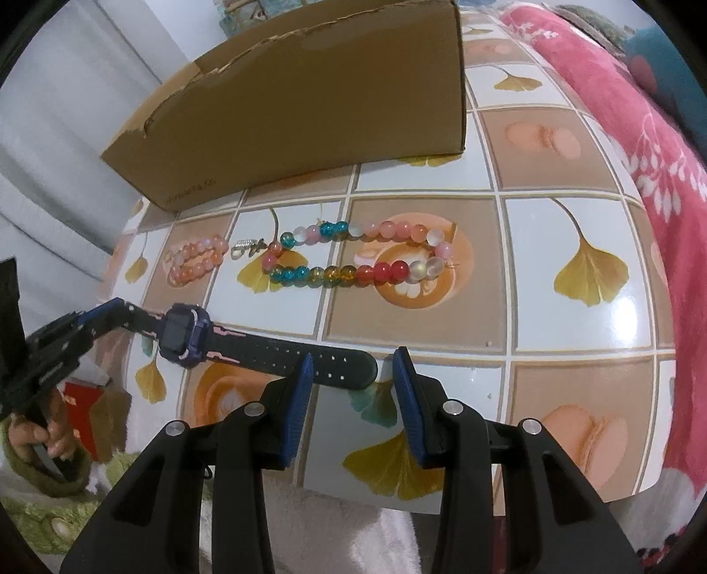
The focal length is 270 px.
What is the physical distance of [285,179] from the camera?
20.6 centimetres

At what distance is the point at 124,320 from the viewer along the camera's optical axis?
0.179 m

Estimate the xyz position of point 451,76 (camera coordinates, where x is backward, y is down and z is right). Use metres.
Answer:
(-0.109, -0.121, 0.057)

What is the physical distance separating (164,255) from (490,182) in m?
0.287

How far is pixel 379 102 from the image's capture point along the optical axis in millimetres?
134

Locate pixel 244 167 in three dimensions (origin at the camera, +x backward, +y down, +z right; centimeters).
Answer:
(-19.0, -9.9, -8.4)

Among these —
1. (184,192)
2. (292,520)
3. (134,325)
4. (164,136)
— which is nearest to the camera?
(292,520)

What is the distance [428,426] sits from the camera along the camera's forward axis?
7.3 centimetres

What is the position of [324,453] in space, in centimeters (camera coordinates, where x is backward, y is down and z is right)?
(-12.0, 8.2, -1.3)

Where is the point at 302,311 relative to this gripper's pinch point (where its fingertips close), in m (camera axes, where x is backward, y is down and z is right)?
(-0.025, -0.025, -0.028)

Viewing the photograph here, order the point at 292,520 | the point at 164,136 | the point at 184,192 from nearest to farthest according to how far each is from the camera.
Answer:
the point at 292,520 → the point at 164,136 → the point at 184,192

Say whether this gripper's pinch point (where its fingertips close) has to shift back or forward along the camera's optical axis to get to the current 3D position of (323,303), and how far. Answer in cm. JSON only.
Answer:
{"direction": "forward", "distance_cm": 2.3}

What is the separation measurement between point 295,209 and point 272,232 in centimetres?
2.4

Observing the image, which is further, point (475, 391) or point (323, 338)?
point (323, 338)

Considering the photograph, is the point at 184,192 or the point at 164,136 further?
the point at 184,192

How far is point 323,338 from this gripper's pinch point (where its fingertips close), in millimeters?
24

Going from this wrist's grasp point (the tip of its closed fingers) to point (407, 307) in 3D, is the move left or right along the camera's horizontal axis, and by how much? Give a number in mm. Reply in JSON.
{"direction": "right", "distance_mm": 28}

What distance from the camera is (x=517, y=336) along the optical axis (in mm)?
114

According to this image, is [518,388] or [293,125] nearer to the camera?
[518,388]

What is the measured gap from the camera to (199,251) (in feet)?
0.663

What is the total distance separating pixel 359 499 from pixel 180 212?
30.1 centimetres

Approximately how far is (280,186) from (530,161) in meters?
0.191

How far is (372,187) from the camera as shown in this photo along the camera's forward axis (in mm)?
176

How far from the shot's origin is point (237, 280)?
179mm

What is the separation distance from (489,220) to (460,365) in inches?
3.35

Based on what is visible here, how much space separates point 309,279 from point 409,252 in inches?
2.32

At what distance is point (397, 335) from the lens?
134 mm
